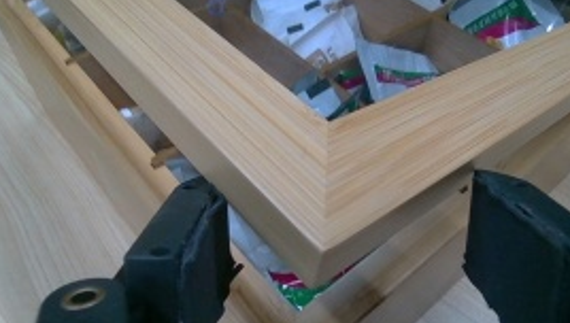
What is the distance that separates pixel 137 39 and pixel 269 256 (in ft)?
0.24

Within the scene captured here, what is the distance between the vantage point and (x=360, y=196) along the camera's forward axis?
0.08 meters

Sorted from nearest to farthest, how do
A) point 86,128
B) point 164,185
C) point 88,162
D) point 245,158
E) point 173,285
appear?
point 173,285 → point 245,158 → point 164,185 → point 86,128 → point 88,162

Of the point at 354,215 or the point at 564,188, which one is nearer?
the point at 354,215

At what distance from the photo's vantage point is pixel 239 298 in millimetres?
121

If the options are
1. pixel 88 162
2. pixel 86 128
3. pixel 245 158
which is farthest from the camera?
pixel 88 162

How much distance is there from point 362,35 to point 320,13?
27 mm

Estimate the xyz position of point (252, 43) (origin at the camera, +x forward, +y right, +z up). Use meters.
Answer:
(0.205, -0.014, 0.052)

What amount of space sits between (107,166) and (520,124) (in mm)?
153

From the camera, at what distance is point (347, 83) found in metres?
0.18

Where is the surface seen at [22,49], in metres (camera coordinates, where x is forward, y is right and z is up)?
(0.217, -0.119, 0.051)

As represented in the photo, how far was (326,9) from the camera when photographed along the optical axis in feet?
0.77

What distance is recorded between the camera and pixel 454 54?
0.673 ft

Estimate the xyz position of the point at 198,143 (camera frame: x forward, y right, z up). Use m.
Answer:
(0.093, -0.017, 0.004)

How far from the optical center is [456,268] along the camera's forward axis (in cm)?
17.6

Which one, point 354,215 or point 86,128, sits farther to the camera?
point 86,128

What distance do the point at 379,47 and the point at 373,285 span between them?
0.354 ft

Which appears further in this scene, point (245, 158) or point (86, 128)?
point (86, 128)

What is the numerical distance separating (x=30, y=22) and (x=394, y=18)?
164 mm

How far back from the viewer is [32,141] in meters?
0.26

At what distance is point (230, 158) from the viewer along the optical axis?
0.280ft

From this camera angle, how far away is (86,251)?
0.21 meters

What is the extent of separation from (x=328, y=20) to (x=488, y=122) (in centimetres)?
13.9
